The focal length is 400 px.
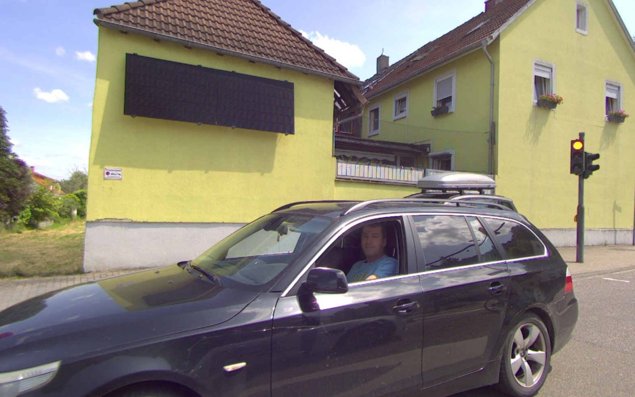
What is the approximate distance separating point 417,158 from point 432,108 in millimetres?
2043

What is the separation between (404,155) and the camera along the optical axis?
16.5 metres

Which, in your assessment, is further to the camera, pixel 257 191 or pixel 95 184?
pixel 257 191

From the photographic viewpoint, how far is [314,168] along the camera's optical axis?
30.6 feet

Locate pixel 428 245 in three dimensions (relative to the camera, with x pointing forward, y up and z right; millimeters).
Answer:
(3535, -395, 961)

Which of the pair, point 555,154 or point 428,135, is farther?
point 428,135

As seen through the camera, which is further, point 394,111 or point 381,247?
point 394,111

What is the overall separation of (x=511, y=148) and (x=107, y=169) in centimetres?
1128

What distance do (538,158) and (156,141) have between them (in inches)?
462

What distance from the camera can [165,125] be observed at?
7733 millimetres

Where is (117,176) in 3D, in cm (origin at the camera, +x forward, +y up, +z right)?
(732, 39, -374)

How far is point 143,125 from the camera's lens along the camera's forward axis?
753 cm

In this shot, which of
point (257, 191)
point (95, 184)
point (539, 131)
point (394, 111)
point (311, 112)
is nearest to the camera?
point (95, 184)

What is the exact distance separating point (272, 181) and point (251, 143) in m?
0.94

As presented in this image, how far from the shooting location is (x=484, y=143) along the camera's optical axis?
12.7m

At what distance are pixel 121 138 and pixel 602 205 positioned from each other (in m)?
16.1

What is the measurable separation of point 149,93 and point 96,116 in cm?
101

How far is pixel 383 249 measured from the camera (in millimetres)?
3929

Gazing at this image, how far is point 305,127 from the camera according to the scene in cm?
920

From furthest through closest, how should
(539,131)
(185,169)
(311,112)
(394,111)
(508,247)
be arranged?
(394,111) → (539,131) → (311,112) → (185,169) → (508,247)

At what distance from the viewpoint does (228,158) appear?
27.3ft

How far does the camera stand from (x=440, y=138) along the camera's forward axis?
576 inches

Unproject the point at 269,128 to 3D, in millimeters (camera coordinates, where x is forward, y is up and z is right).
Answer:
(8470, 1422, -1025)
